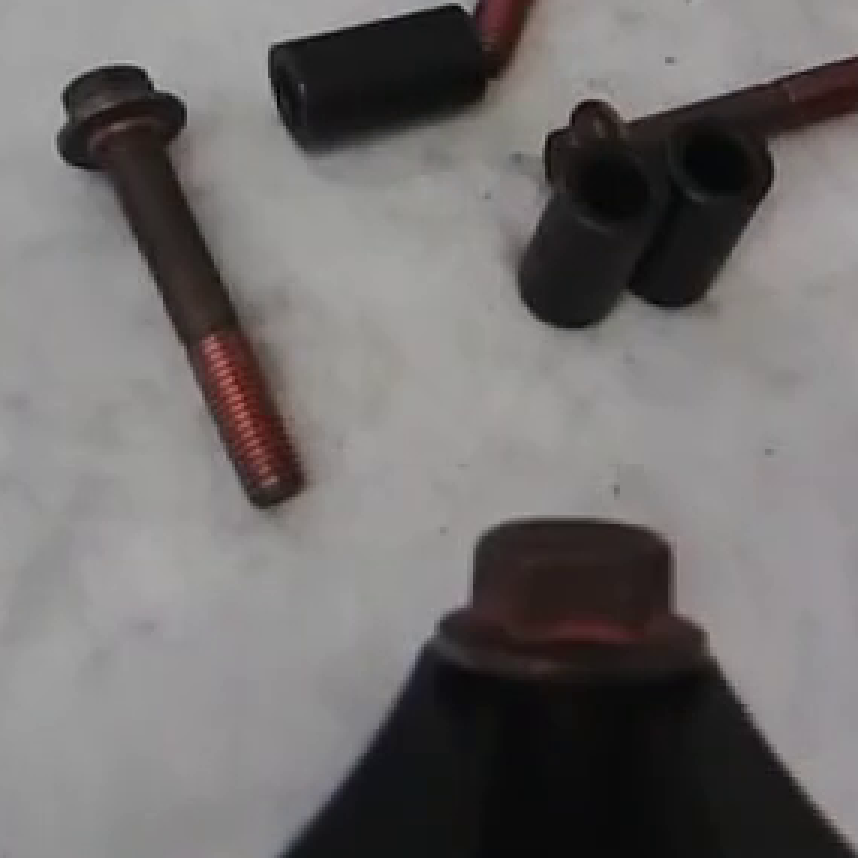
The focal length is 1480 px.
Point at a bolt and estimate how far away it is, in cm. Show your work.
Pixel: (121, 121)
Opposite edges: (92, 74), (288, 433)
Size in the image = √((288 - 92)² + (433 - 74)²) = 409 px
Real size ≈ 6.5 cm
Depth = focal length · real size / size in the image = 1480 · 6.5 / 409 = 23.5 cm
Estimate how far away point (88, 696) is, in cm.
20.9
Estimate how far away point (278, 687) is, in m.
0.21
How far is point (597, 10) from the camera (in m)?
0.28
